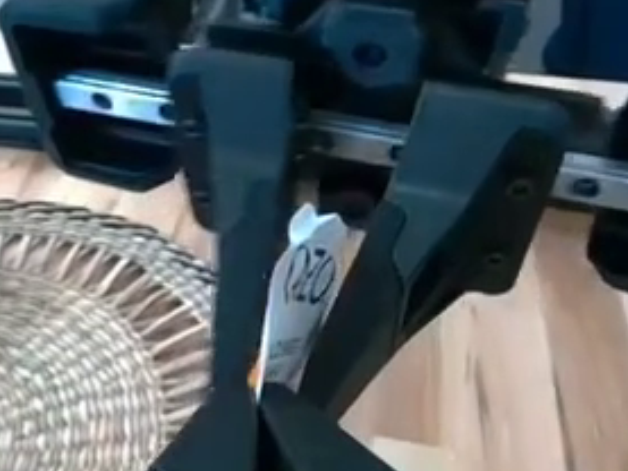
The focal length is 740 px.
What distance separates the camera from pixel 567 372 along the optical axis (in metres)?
0.396

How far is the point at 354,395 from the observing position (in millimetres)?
144

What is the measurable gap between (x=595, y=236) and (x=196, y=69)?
0.350 ft

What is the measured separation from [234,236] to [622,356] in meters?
0.318

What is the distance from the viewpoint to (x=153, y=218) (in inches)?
18.18

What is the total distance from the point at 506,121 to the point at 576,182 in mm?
33

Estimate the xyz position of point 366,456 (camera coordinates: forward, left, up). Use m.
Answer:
(0.080, -0.006, -0.024)

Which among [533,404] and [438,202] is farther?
[533,404]

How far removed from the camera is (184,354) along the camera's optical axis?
0.374m

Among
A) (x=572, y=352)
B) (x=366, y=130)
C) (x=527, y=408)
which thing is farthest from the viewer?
(x=572, y=352)

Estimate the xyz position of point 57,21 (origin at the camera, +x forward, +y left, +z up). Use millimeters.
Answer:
(174, 62, 52)

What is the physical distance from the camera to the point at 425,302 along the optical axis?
0.527ft

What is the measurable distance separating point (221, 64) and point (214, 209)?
1.29 inches

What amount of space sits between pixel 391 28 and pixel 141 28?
60 millimetres

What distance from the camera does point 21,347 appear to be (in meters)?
0.366

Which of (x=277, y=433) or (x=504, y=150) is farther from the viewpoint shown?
(x=504, y=150)

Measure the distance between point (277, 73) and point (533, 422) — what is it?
268 millimetres

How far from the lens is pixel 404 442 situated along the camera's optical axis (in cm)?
35.1

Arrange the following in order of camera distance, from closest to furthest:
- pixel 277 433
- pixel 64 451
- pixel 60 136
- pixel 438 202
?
1. pixel 277 433
2. pixel 438 202
3. pixel 60 136
4. pixel 64 451

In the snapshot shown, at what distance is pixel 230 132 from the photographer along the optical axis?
0.162m

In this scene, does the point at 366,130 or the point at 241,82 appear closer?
the point at 241,82

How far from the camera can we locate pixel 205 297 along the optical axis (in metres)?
0.406

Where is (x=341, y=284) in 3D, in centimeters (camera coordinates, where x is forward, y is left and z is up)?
(14.4, -0.5, -1.0)
